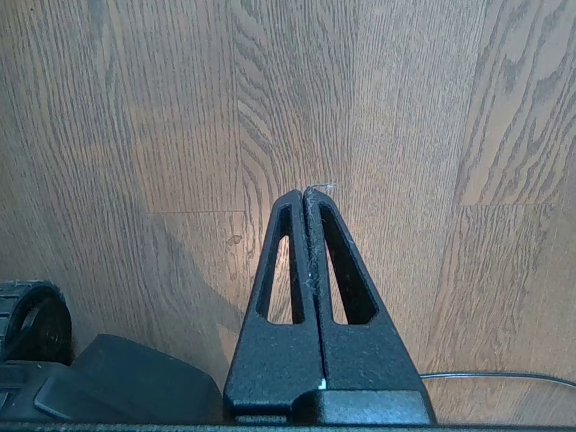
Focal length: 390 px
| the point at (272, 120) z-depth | 0.427 m |
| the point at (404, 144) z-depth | 0.437 m |
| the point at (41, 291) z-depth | 0.468 m |
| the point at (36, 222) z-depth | 0.473 m |
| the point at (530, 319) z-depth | 0.540 m |
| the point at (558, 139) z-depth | 0.441 m |
